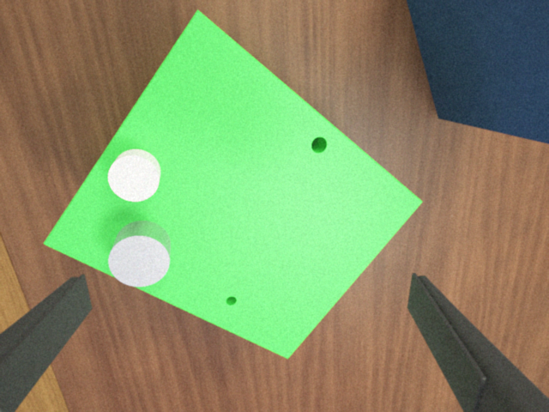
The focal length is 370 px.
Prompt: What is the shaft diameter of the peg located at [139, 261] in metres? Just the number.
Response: 0.023

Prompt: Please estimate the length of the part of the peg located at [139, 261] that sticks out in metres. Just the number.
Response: 0.015

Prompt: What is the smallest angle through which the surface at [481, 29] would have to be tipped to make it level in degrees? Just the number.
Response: 90

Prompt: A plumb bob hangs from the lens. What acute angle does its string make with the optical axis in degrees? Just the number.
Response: 25

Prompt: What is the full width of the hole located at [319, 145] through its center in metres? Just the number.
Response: 0.007

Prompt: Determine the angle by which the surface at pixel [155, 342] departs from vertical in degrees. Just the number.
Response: 90

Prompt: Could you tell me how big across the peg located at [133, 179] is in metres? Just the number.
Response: 0.018

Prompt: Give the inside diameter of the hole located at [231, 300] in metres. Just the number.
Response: 0.005

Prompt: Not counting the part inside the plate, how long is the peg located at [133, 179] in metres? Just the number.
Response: 0.011

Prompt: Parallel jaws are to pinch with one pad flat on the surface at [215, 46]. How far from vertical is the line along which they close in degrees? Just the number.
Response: 0

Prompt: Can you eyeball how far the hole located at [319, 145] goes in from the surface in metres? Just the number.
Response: 0.012

